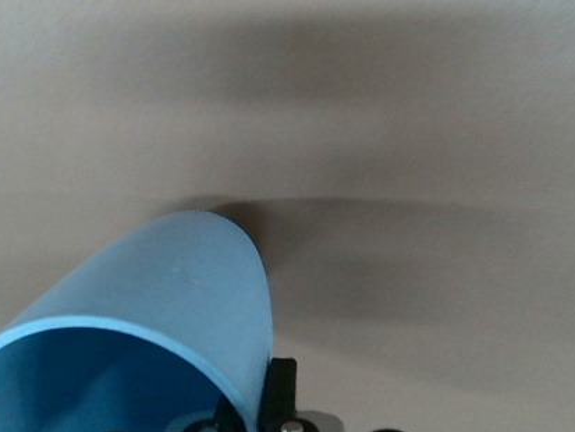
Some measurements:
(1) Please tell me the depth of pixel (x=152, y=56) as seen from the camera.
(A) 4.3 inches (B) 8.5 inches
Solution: B
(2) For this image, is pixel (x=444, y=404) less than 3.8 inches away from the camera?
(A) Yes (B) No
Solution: B
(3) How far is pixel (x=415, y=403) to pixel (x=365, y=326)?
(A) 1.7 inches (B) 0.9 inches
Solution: A
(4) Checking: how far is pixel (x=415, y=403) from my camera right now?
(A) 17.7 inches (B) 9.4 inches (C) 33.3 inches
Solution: B
